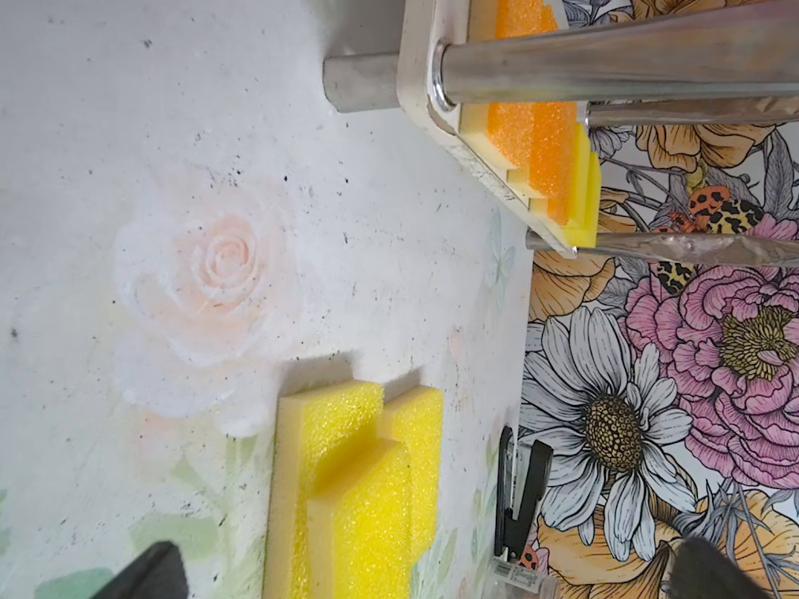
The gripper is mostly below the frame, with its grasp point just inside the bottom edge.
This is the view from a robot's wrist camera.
left or right from the gripper to the yellow sponge at (328,418) = Left
forward end effector travel left to the yellow sponge at (328,418) = 5.3 inches
